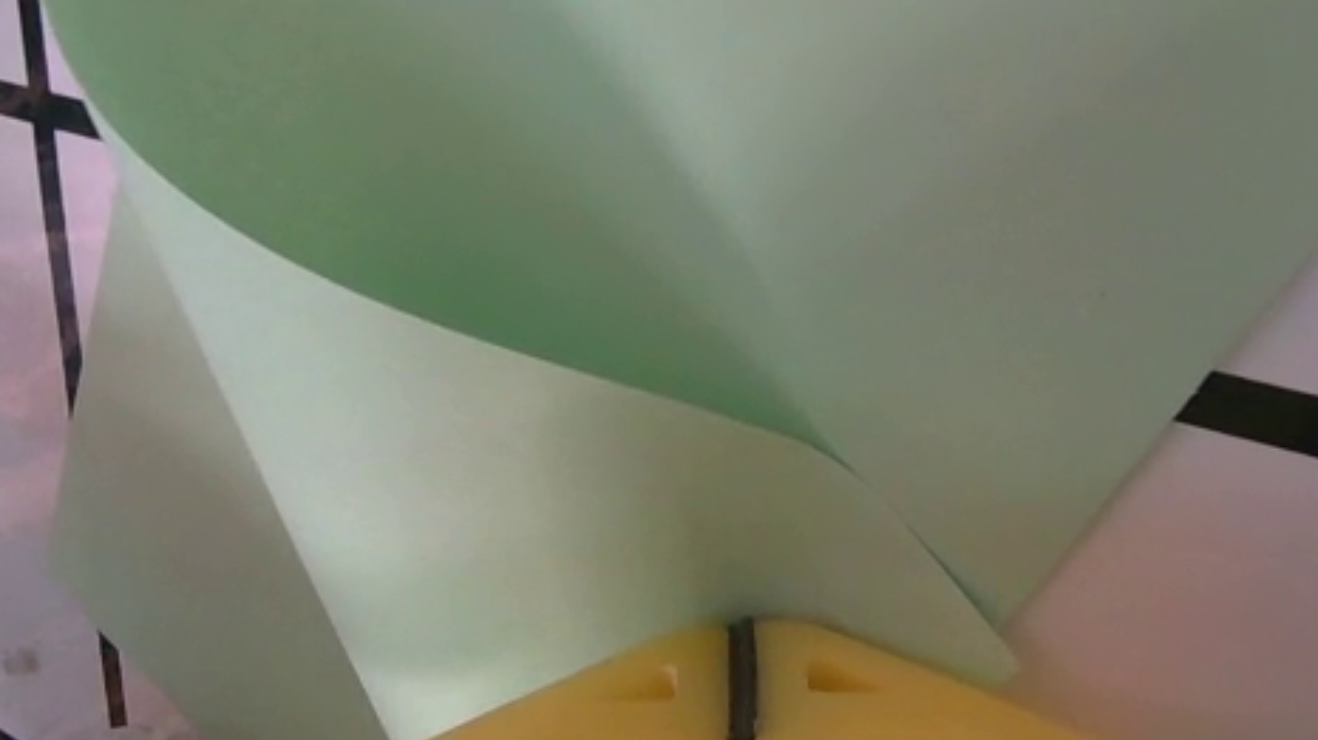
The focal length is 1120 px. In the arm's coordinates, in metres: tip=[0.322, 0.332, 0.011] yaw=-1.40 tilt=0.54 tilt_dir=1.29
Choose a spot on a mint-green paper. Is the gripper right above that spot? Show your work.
Mint-green paper: pixel (840, 18)
Where the gripper would land: (756, 672)
Gap right in the image ≈ 0.009 m
Gap up in the image ≈ 0.053 m
Image right, in the arm's axes = (cos(yaw), sin(yaw)) = (cos(-1.40), sin(-1.40)) = (0.170, -0.985)
Image up, in the arm's axes = (-sin(yaw), cos(yaw)) = (0.985, 0.170)
Move = gap right × image right + gap up × image up = 0.009 × (0.170, -0.985) + 0.053 × (0.985, 0.170) = (0.054, 0.000) m
New position = tip + move = (0.322, 0.332) + (0.054, 0.000) = (0.376, 0.332) m
Distance to move = √(0.054² + 0.000²) = 0.054 m
Lined up (within 0.02 m)? 0.054 ≥ 0.02, so no
